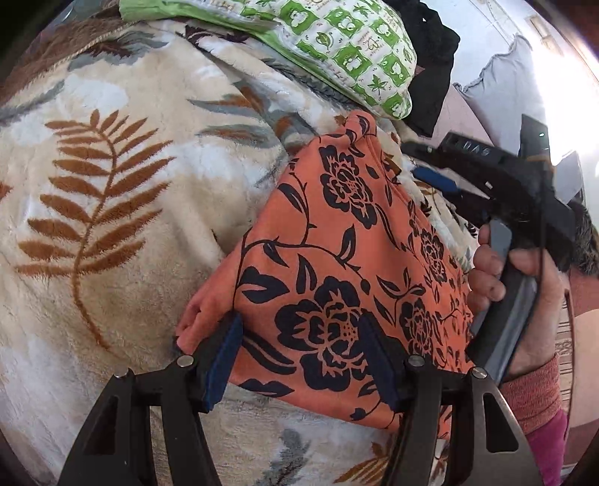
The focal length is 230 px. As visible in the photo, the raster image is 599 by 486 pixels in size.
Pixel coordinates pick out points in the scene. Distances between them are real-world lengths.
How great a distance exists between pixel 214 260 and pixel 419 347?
0.188m

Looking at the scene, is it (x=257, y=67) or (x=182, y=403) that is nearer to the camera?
(x=182, y=403)

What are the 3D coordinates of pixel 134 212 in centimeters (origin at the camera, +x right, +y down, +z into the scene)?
(-9.9, -2.7, 11.1)

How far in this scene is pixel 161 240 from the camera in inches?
4.51

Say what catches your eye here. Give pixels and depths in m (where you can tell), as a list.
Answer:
- cream leaf-patterned blanket [112, 187]: 0.105 m
- grey cushion [505, 82]
- green-and-white patterned pillow [356, 49]

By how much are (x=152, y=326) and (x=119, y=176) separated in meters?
0.099

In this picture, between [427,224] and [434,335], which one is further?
[427,224]

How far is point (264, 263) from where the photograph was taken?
0.406 ft

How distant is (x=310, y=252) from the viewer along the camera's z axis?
14.4 cm

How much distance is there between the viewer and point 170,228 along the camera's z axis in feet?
0.391

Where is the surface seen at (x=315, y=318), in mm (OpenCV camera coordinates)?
(10, 37, 133)

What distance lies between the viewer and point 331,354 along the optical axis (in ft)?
0.427

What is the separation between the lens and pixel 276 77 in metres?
0.197

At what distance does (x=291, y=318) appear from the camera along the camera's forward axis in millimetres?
125

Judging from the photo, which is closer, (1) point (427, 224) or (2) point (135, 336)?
(2) point (135, 336)

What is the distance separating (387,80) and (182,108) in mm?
251

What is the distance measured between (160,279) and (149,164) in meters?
0.081

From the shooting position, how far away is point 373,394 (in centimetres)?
13.1
